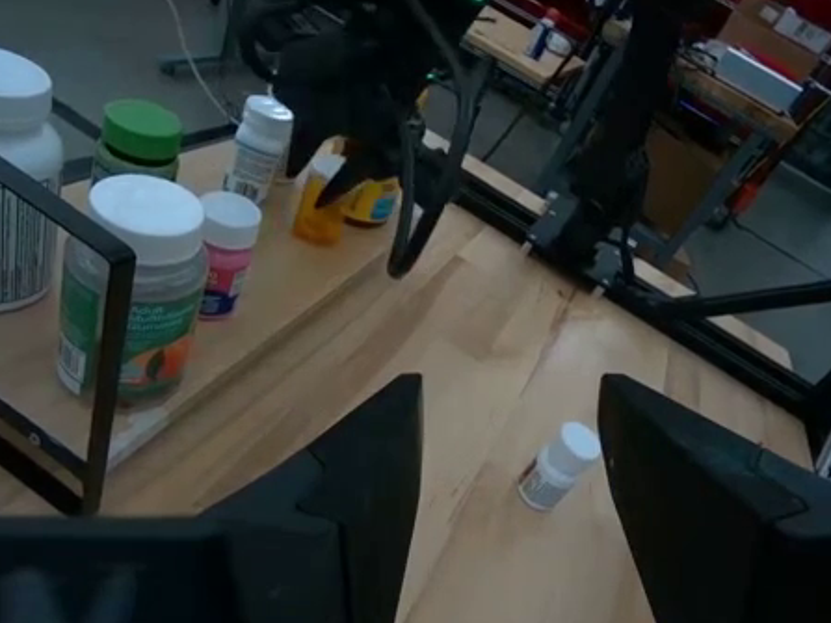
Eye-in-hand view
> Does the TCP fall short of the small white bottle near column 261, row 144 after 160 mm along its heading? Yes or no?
yes
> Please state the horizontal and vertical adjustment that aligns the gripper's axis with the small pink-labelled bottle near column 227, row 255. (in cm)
15.6 cm to the left, 4.5 cm down
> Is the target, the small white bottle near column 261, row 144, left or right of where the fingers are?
left
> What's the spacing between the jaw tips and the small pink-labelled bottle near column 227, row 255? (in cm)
30.8 cm
